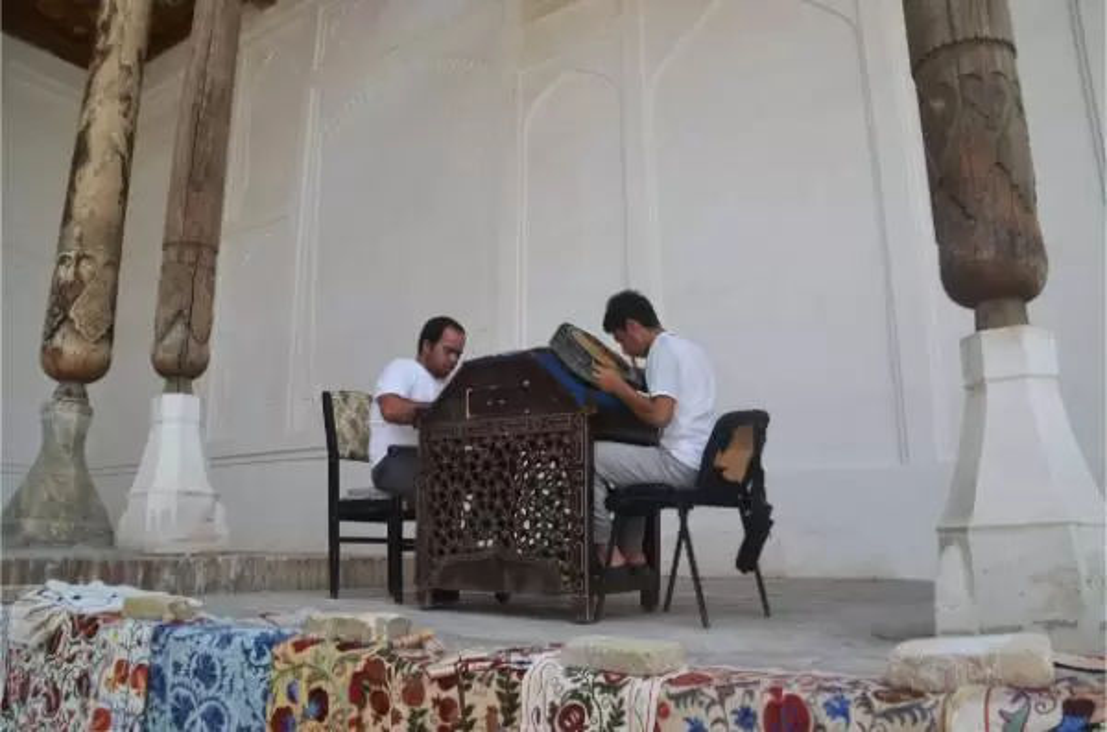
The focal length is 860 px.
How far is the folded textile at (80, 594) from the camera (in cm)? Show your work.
Edge pixels: (24, 592), (139, 593)
True size ≈ 33.1 cm
Size in pixels = √((139 - 24)² + (593 - 592)²) = 115 px
Distance = focal length × true size / size in pixels = 860 × 33.1 / 115 = 247.5 cm
